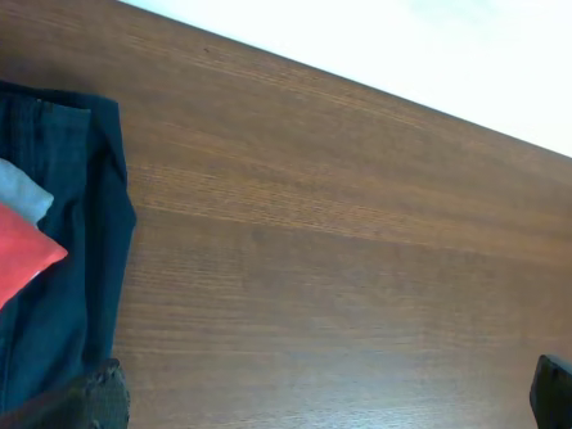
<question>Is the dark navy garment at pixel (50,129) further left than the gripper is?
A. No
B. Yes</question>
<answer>B</answer>
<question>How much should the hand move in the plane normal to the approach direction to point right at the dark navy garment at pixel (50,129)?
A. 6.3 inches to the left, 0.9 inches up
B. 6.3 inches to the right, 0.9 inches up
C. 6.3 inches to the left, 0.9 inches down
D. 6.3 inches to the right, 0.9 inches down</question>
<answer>A</answer>
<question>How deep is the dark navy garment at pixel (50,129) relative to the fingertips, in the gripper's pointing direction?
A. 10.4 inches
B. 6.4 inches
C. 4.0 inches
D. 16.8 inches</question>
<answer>B</answer>
